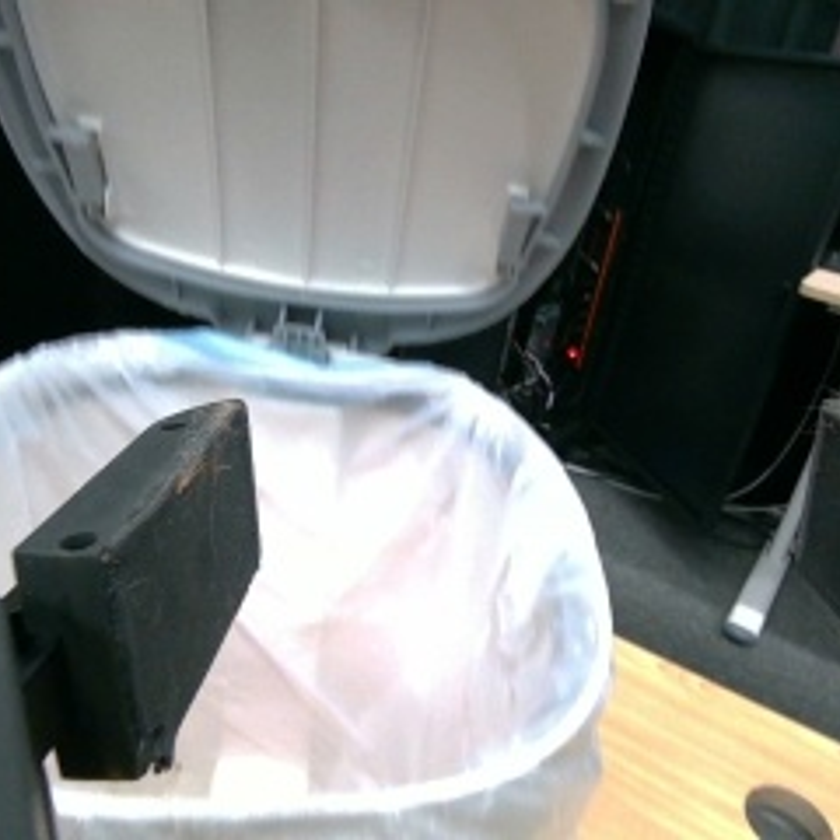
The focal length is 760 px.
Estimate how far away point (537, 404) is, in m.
2.022
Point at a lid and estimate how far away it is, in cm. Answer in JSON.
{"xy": [313, 162], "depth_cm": 25.7}
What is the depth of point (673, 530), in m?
1.933
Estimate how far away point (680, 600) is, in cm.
167.2
